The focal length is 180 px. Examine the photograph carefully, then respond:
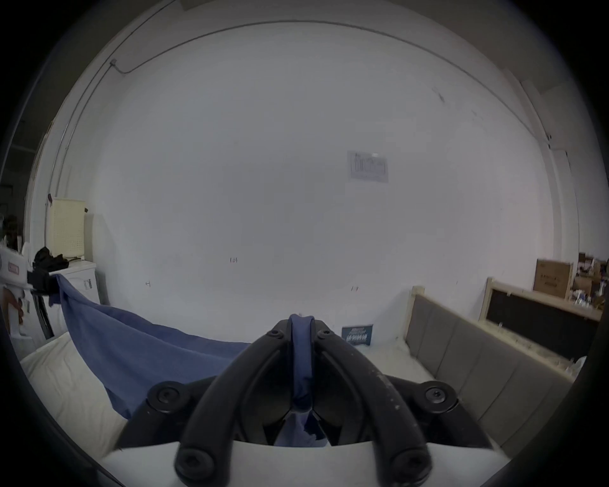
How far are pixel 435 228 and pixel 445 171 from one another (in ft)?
1.33

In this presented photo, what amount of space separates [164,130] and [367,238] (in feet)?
4.72

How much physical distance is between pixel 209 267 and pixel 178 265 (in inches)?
8.18

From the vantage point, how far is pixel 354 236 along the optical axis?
0.87 meters

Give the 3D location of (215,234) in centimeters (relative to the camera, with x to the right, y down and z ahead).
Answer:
(-45.2, -4.9, 84.2)

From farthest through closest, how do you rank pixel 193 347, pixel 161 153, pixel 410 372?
pixel 161 153, pixel 193 347, pixel 410 372

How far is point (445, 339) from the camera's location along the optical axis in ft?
1.57

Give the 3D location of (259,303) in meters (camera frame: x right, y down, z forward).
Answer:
(-0.229, 0.304, 0.865)

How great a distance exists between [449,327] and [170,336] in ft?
4.49

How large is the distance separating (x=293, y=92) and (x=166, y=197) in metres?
0.96

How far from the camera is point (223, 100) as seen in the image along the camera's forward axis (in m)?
0.80

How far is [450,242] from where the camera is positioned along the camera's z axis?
902mm

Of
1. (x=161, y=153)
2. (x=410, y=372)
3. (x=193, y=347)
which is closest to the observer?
(x=410, y=372)

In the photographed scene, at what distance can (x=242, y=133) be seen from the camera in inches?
32.35

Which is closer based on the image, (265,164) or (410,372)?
(410,372)

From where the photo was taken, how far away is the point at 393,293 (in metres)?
0.90

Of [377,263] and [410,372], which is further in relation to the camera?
[377,263]

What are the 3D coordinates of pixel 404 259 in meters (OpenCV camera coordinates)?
(0.548, 0.083, 0.891)

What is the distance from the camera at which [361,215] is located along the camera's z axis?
0.87 metres

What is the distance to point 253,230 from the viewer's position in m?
0.85

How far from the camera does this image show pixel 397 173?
2.856 ft

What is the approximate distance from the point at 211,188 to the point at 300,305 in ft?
2.50
